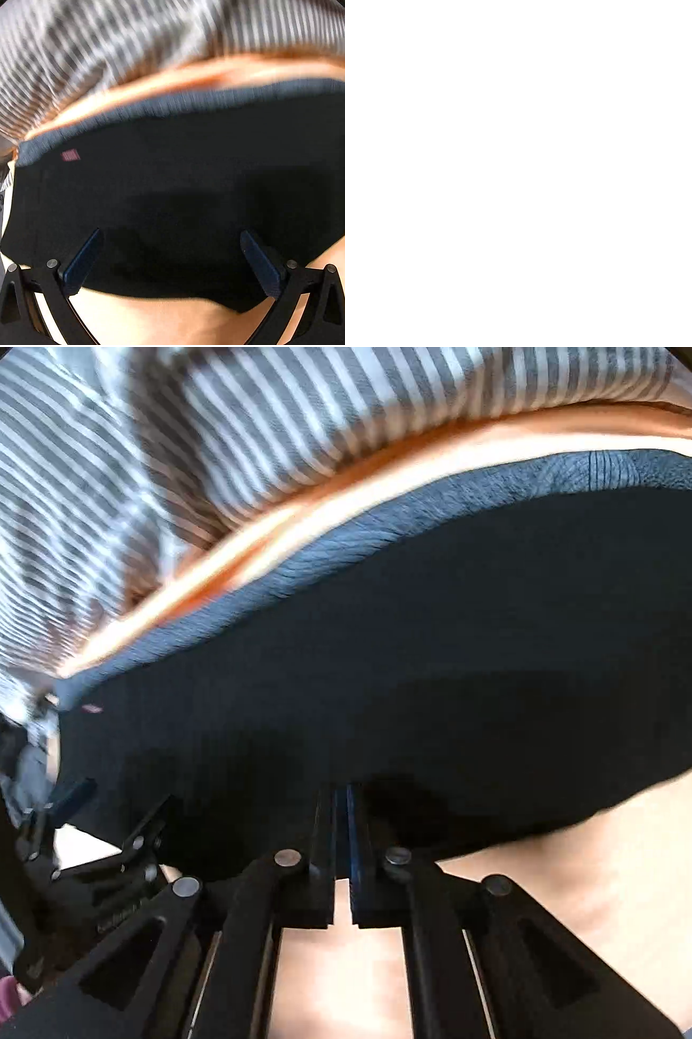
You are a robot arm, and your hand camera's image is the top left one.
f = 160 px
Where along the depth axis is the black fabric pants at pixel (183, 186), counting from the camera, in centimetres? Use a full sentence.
From the viewpoint of this photo, the black fabric pants at pixel (183, 186) is 13.8 centimetres away.
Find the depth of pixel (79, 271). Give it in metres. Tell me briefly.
Measured from the camera, pixel (79, 271) is 0.068 metres away.
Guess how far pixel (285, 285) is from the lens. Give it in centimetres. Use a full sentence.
In this image, the depth of pixel (285, 285) is roughly 4.8 centimetres.
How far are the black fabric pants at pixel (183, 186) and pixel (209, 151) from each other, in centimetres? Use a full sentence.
The vector from the black fabric pants at pixel (183, 186) to pixel (209, 151) has a length of 4.0 centimetres.
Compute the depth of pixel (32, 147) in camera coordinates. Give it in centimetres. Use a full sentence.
Seen from the camera, pixel (32, 147) lies at a depth of 18.1 centimetres.
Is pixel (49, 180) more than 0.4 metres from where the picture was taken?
Nope
